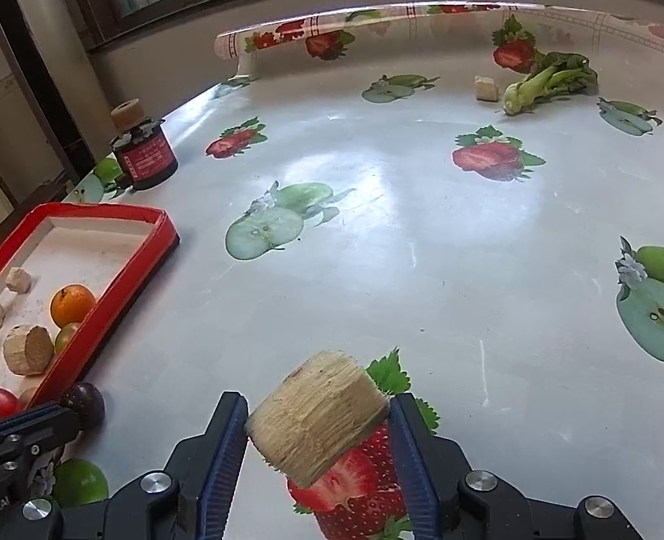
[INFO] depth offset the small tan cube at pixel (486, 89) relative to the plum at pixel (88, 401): 181 mm.
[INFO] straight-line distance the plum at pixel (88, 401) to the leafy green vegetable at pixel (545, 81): 472 mm.
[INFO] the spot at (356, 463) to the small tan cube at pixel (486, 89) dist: 374 mm.
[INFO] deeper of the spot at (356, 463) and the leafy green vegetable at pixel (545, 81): The leafy green vegetable at pixel (545, 81).
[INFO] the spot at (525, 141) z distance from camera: 316 mm.
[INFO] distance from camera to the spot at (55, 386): 203 mm.
